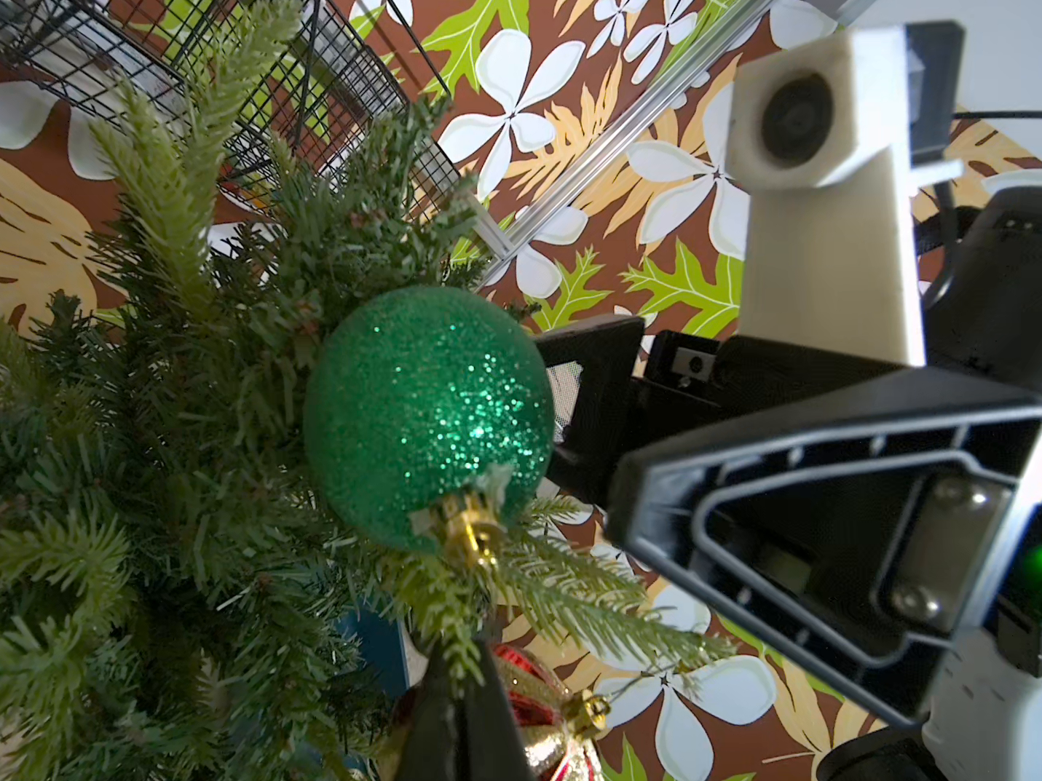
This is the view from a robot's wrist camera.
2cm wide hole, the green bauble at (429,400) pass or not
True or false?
False.
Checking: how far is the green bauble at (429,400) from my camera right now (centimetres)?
Approximately 9.8cm.
